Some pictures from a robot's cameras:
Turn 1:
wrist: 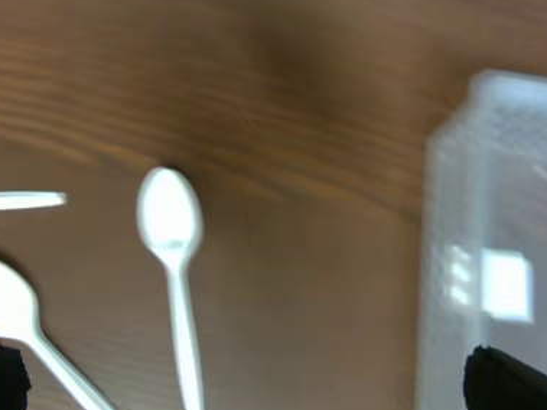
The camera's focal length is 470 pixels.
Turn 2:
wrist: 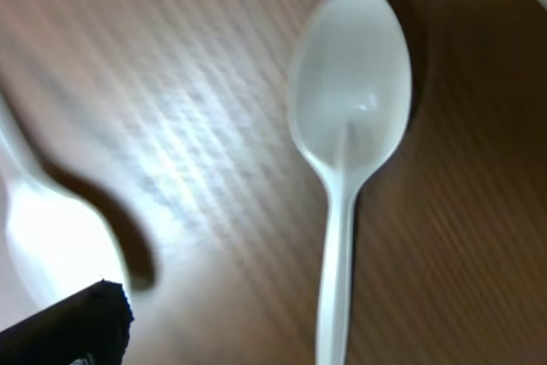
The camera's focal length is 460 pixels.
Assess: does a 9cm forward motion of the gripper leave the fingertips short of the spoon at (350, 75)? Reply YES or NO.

NO

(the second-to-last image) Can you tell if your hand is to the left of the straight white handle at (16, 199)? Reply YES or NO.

NO

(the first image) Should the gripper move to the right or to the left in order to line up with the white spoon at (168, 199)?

Left

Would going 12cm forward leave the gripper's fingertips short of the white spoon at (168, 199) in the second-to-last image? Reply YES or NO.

YES

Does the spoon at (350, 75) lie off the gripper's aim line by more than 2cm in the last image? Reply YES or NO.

YES

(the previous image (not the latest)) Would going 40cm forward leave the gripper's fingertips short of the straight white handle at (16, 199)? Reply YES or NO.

NO

